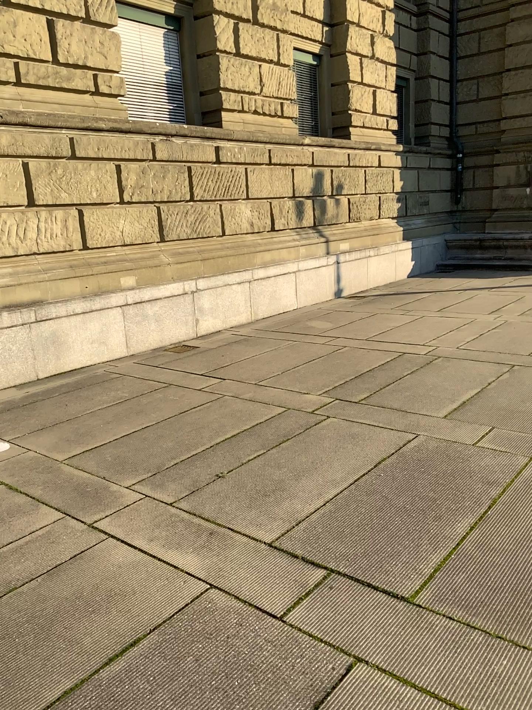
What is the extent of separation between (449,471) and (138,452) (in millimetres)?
2078

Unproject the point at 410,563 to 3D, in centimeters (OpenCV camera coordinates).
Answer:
(67, 99, 269)

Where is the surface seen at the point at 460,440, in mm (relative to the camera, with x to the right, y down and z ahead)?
(1324, 636, 3980)

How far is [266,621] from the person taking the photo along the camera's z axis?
2.33 meters

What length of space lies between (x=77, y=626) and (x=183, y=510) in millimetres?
965

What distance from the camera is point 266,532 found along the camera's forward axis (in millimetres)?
3014

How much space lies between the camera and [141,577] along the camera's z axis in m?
2.66

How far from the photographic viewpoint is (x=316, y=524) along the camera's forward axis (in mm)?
3051

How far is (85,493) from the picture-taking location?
3.53 m

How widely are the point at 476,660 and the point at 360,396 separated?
3.09 metres

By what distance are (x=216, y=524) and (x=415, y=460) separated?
138cm

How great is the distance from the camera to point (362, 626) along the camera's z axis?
2.12 meters

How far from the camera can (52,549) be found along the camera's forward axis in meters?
2.95

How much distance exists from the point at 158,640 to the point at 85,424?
2709 mm

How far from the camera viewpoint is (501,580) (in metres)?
2.47

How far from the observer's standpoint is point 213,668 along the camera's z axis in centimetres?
211

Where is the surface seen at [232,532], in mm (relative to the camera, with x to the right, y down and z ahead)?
(-165, 950, 3010)
